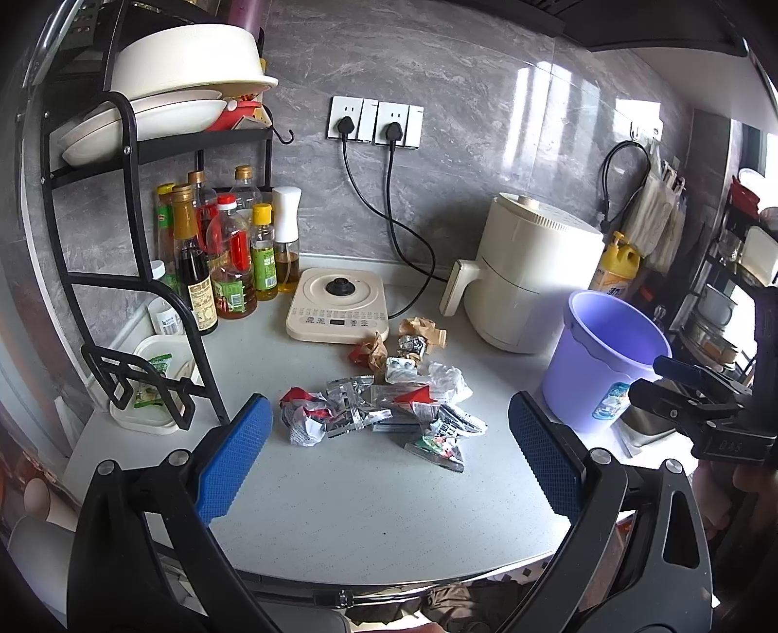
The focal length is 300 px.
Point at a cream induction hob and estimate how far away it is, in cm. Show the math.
Position in the image: (337, 307)
Edges: (291, 303), (386, 309)
Apparent span = √((386 − 291)² + (309 − 303)²) = 95 px
Actual span ≈ 16.9 cm
Distance from the camera = focal length × actual span / apparent span = 300 × 16.9 / 95 = 53.4 cm
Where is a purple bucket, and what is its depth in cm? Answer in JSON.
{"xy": [608, 360], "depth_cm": 28.4}
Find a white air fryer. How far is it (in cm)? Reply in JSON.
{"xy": [530, 277], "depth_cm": 43.1}
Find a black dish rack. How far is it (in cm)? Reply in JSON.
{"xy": [140, 246], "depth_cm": 17.9}
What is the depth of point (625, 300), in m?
0.686
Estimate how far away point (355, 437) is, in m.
0.341
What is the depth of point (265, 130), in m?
0.416
